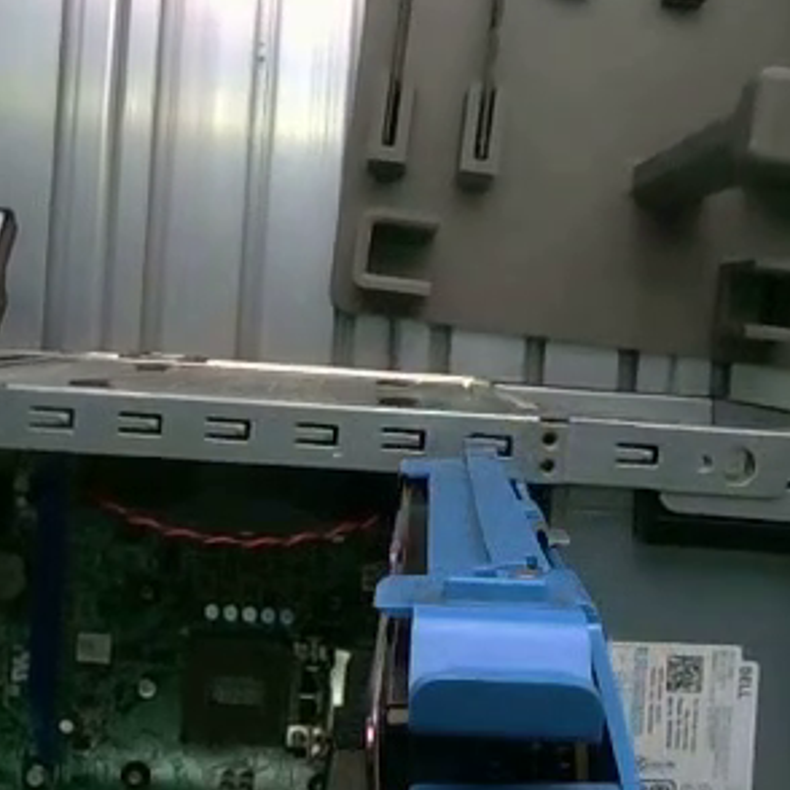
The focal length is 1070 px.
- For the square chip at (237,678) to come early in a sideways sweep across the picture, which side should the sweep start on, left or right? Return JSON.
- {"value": "left"}
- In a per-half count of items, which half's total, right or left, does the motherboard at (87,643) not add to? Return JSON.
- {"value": "right"}
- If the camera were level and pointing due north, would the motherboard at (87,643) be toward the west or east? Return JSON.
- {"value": "west"}
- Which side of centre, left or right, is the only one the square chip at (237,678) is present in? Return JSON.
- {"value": "left"}
